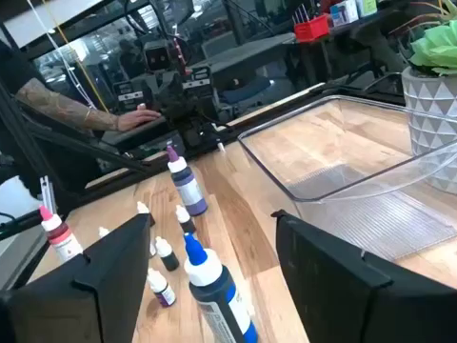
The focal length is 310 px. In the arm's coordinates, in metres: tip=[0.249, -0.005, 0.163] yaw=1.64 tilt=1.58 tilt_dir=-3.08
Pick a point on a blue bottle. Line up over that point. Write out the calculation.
Blue bottle: pixel (214, 292)
Where the gripper would land: below the image
Offset right in the image ~ -0.035 m
Offset up in the image ~ 0.094 m
Image right, in the arm's axes = (cos(yaw), sin(yaw)) = (cos(1.64), sin(1.64)) = (-0.069, 0.998)
Image up, in the arm's axes = (-sin(yaw), cos(yaw)) = (-0.998, -0.069)
Move = offset right * image right + offset up * image up = -0.035 * (-0.069, 0.998) + 0.094 * (-0.998, -0.069) = (-0.091, -0.041) m
Goal = tip + move = (0.249, -0.005) + (-0.091, -0.041) = (0.158, -0.046) m
Length of the move = sqrt((-0.091)**2 + (-0.041)**2) = 0.100 m
Lined up before the move (within 0.02 m)? 0.100 >= 0.02, so no
